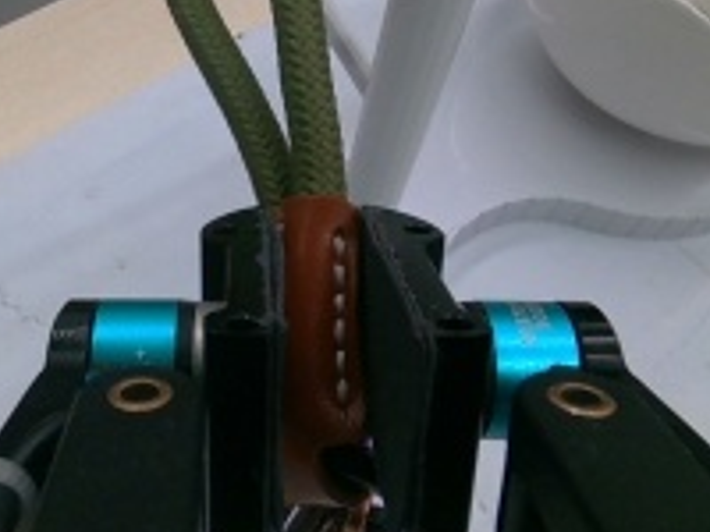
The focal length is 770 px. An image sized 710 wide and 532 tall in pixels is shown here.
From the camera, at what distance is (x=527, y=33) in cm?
32.9

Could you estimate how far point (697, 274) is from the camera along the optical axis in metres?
0.304

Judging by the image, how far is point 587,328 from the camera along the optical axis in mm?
82

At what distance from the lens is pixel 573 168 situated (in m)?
0.300

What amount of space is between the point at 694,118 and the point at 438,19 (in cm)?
13.3

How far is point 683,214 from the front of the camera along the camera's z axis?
29.9cm

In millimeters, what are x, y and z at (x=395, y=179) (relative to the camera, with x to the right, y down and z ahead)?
(11, -26, 233)

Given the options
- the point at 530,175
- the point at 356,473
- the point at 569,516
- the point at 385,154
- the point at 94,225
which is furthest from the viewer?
the point at 530,175

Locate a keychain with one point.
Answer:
(236, 26)

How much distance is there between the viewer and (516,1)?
33.7 centimetres

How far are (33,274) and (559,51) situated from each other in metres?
0.204

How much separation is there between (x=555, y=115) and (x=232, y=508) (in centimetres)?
26.1

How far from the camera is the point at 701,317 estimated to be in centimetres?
29.6

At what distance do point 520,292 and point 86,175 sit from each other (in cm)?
16.6

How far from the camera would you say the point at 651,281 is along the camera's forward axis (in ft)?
0.982

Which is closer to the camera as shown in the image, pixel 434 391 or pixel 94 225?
pixel 434 391

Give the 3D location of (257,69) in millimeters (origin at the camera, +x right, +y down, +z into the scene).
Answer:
(-41, -82, 317)

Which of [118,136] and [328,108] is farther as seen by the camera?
[118,136]
